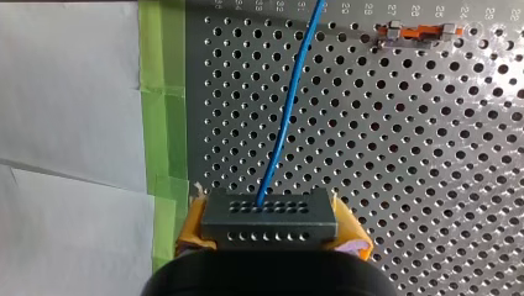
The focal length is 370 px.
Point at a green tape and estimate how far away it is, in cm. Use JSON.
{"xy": [162, 14], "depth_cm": 37.1}
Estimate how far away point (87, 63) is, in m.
0.406
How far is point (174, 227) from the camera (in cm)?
43.9
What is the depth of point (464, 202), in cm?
36.4
